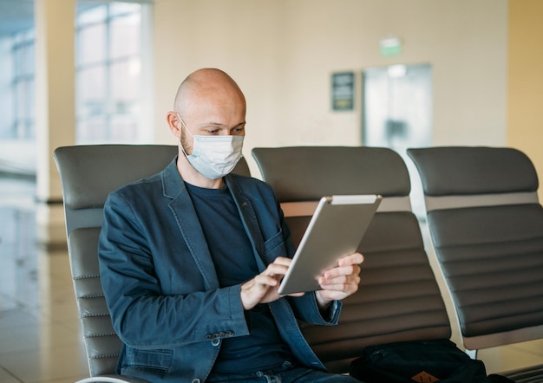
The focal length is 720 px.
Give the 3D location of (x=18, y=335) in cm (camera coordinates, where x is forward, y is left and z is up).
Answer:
(422, 147, -84)

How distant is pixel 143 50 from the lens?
11.7m

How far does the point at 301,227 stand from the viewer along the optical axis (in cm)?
242

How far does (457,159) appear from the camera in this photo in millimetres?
2891

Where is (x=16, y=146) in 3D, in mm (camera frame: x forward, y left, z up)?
(22875, 8067, 1438)

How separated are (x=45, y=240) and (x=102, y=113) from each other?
944 centimetres

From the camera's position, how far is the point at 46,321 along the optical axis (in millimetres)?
4625

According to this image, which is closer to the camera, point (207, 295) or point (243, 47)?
point (207, 295)

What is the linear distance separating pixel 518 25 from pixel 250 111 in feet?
15.9

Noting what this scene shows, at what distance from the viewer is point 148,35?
11.6m

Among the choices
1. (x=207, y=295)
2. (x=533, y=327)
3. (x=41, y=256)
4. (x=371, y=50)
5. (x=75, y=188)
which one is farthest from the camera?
(x=371, y=50)

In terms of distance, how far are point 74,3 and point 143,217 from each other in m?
9.66

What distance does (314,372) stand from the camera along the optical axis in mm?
1949

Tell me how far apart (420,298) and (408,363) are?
55 cm

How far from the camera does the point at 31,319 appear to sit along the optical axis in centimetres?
466

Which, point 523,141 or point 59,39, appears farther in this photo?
point 59,39

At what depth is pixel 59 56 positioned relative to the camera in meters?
10.6

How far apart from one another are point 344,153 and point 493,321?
2.75 feet

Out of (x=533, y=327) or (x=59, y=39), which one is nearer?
(x=533, y=327)

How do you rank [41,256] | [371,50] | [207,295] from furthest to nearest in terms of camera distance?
[371,50] → [41,256] → [207,295]

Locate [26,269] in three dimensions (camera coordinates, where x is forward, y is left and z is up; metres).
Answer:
(6.63, 2.24, -0.72)

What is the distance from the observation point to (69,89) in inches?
423

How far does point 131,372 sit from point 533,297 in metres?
1.72
